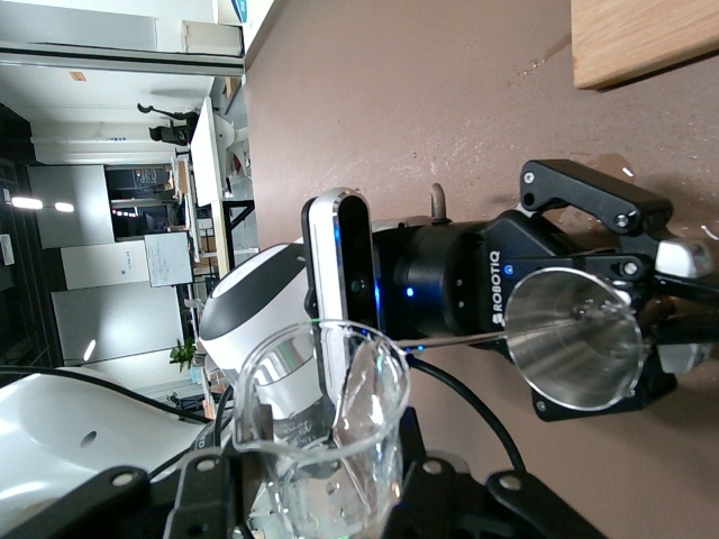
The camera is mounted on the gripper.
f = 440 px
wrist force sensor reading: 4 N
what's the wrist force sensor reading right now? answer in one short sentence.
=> the wrist force sensor reads 4 N.
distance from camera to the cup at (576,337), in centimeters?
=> 17.9 cm
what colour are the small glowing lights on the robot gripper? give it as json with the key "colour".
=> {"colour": "blue"}
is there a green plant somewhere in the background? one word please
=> yes
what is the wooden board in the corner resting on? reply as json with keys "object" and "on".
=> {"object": "wooden board", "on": "brown tabletop"}
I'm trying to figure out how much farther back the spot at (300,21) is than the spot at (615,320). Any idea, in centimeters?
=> 56.3 cm
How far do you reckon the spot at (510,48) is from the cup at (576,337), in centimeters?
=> 22.8 cm
